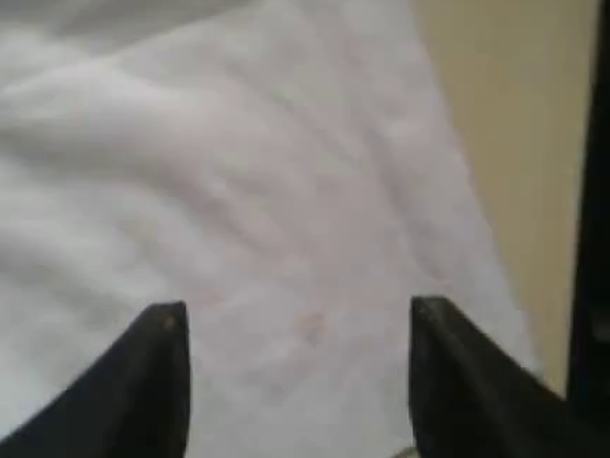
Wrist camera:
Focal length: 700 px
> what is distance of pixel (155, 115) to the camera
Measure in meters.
0.172 m.
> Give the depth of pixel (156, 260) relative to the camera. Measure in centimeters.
17.4 cm.
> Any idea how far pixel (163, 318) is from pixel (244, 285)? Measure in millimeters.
72 mm.
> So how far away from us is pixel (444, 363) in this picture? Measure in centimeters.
10.8 cm.
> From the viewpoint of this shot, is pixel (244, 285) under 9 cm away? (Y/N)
N.
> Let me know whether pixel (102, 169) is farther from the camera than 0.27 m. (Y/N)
N.
